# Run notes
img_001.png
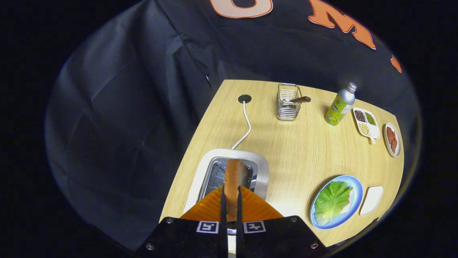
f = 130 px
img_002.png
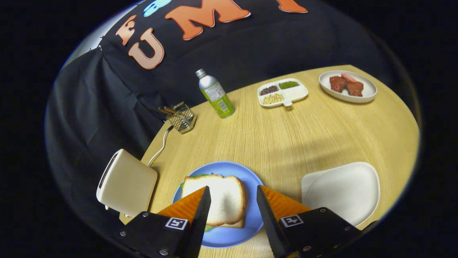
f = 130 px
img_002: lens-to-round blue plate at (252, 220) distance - 15.3 centimetres
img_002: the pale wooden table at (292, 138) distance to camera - 25.9 centimetres
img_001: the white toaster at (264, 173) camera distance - 19.3 centimetres
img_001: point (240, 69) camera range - 75.7 centimetres
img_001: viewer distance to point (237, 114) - 49.7 centimetres
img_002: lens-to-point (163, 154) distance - 47.5 centimetres
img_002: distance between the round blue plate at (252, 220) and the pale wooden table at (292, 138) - 20.4 centimetres
